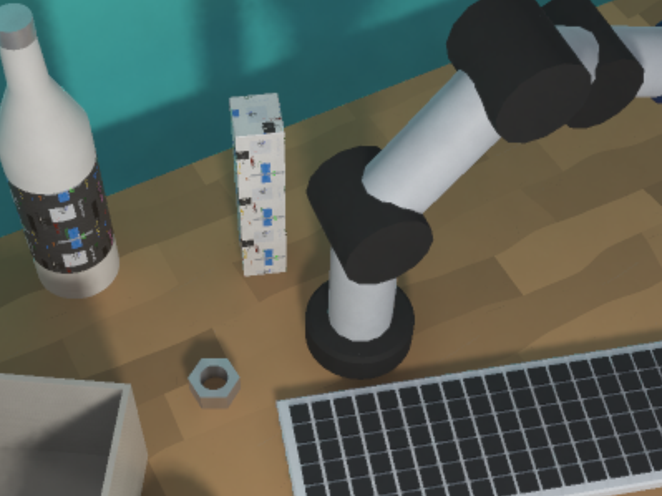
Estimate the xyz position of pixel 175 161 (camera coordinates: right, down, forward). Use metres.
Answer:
(-0.187, -0.103, 1.362)

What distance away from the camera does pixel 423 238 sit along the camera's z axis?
85.4 cm

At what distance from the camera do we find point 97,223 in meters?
0.968

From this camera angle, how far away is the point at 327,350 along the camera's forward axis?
3.163 ft

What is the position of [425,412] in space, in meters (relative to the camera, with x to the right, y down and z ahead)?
(0.080, 0.139, 0.952)

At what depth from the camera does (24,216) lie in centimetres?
94.6

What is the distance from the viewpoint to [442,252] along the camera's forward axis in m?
1.070

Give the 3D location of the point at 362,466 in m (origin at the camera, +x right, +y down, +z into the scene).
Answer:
(0.026, 0.179, 0.917)

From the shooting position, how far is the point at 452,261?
1.065 metres

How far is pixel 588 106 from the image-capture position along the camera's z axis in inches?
35.74

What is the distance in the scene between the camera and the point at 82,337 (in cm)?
100.4

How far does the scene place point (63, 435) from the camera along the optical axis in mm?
907
